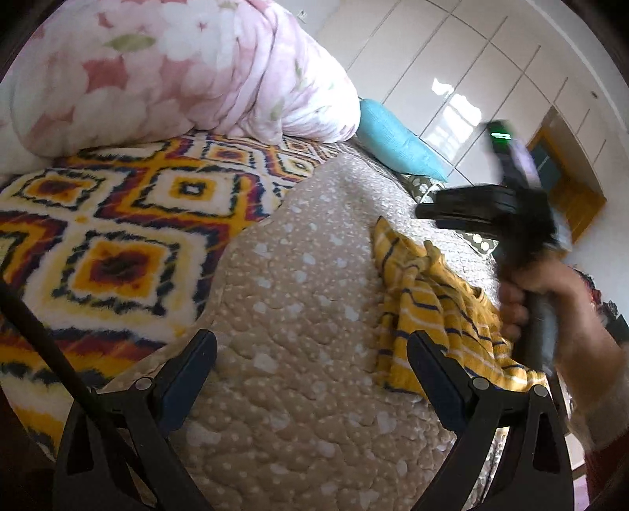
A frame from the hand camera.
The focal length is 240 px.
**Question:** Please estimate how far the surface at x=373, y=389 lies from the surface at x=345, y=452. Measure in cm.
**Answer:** 5.9 centimetres

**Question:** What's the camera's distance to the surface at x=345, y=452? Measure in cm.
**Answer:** 10.9 centimetres

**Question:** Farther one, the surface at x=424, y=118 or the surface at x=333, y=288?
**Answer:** the surface at x=424, y=118

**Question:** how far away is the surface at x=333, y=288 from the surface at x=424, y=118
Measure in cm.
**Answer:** 215.9 centimetres

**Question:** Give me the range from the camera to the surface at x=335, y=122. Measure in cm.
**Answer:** 51.2 centimetres

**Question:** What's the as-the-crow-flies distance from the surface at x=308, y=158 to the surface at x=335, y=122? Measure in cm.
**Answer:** 13.6 centimetres

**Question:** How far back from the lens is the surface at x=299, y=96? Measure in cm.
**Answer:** 34.7 centimetres

